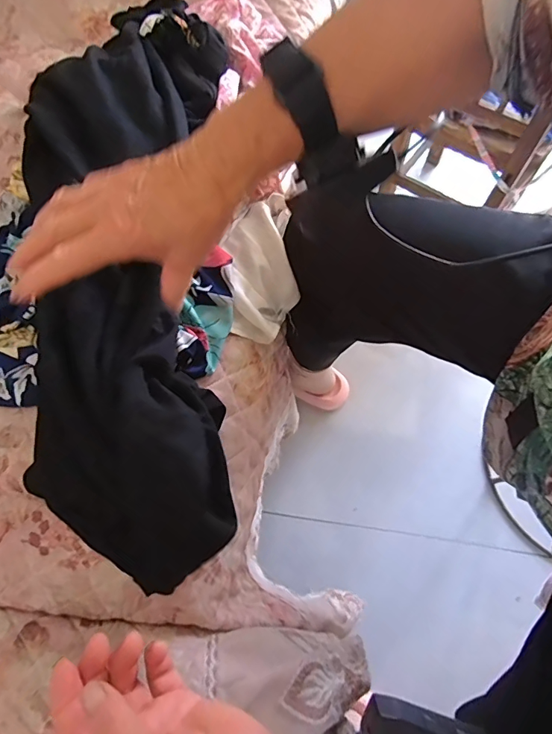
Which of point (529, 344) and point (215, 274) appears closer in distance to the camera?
point (529, 344)

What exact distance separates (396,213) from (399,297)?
80mm

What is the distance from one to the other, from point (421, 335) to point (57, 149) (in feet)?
1.286

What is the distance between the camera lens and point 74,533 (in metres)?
0.342

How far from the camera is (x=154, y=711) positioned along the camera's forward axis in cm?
26.9

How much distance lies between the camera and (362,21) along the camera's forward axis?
218mm

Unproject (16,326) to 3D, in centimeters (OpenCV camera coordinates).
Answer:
(-23.9, -3.8, 39.0)

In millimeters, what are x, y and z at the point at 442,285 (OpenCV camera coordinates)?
(155, -77, 401)

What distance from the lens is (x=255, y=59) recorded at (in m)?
0.511

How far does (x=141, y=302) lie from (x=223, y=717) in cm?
29.5

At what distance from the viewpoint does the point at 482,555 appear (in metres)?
0.738

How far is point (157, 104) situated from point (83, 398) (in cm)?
29.5

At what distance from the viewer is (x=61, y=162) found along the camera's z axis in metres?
0.384

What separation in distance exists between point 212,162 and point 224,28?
15.32 inches

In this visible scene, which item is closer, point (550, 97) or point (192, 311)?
point (550, 97)

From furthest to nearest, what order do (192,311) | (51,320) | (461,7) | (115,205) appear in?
(192,311)
(51,320)
(115,205)
(461,7)

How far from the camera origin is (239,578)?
433 millimetres

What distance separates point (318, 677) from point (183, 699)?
0.383 feet

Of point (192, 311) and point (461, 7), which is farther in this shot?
point (192, 311)

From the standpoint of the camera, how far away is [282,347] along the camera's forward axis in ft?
1.653

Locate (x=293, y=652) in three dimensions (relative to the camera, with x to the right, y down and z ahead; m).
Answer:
(0.015, 0.239, 0.367)

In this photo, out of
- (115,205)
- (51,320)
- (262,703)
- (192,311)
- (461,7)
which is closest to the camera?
(461,7)

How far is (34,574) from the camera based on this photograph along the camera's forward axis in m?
0.341
